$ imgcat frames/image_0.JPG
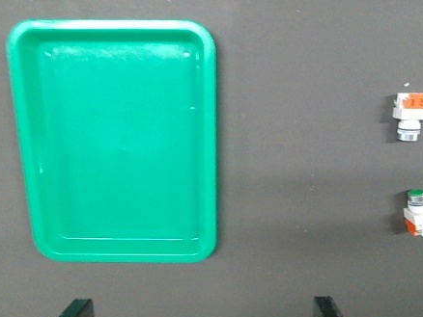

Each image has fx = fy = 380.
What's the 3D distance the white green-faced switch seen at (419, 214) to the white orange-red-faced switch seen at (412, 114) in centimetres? 14.1 cm
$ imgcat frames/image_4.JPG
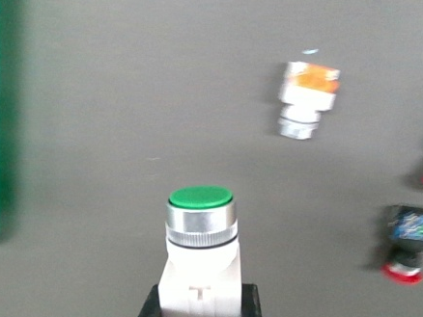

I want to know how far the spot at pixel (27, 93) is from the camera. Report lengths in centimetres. 35.3 cm
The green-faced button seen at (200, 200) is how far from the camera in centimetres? 14.1 cm
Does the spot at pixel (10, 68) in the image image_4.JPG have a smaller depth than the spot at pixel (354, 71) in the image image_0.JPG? Yes
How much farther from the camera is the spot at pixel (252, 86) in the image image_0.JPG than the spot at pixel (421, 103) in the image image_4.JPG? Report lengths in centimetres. 17.1 cm
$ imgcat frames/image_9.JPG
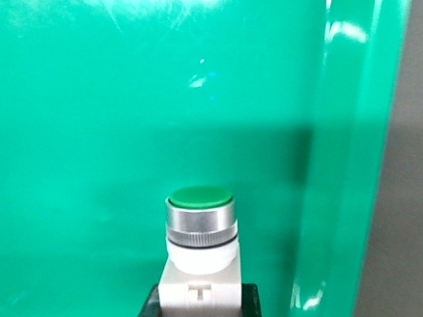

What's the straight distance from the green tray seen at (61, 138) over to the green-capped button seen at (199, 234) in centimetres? 9.8 cm
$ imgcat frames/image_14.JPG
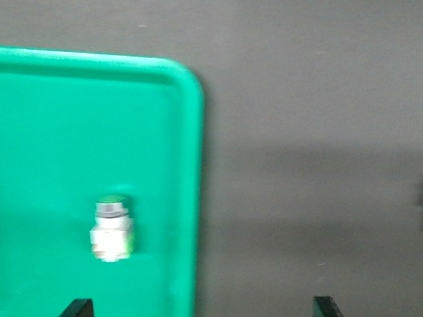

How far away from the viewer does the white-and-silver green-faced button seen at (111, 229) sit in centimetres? 36.7 cm
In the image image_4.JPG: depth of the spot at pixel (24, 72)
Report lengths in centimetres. 34.8 cm
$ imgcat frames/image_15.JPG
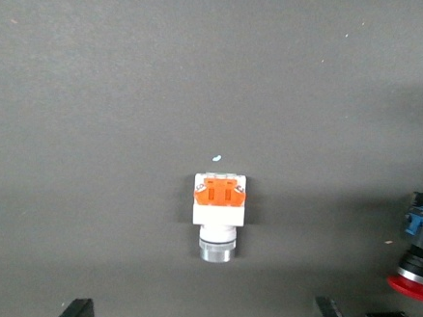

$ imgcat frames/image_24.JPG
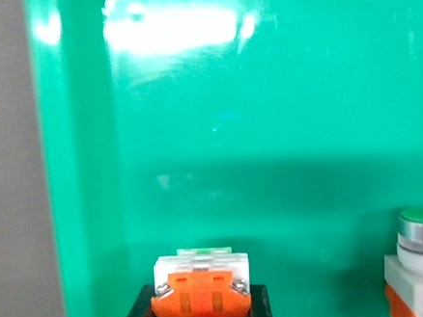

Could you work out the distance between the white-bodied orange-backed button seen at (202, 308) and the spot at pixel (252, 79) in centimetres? 11.0 cm
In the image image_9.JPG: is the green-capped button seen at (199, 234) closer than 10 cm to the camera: No
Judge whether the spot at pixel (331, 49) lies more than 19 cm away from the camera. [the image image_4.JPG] Yes
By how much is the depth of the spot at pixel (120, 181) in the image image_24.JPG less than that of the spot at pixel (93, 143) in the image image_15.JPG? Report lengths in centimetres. 9.2 cm
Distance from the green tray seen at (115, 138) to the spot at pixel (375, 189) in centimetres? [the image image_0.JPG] 38.2 cm
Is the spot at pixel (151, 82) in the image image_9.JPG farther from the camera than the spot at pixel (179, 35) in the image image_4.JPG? No
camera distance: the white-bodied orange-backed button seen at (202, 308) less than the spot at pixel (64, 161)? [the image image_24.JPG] Yes
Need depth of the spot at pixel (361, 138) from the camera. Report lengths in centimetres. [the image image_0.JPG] 52.0 cm
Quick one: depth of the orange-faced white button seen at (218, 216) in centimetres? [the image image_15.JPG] 26.5 cm
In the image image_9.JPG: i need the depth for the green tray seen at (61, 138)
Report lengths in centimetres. 19.2 cm
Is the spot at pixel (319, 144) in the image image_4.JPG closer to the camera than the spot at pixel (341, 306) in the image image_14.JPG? Yes
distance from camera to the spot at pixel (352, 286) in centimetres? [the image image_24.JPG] 20.2 cm
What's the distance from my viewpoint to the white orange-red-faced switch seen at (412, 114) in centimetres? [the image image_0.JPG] 48.4 cm
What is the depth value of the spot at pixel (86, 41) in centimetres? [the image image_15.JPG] 28.2 cm
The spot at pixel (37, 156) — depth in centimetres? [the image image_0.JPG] 52.8 cm
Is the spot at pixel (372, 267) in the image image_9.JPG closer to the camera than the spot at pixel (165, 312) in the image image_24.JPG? No
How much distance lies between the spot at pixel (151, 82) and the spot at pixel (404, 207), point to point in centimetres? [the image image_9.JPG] 14.9 cm
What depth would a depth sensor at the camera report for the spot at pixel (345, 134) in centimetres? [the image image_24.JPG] 18.9 cm
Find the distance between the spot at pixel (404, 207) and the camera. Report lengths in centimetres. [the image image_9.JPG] 19.7 cm
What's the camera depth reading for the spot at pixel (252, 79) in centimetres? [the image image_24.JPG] 18.8 cm
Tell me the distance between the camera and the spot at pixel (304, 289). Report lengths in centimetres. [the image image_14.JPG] 40.9 cm
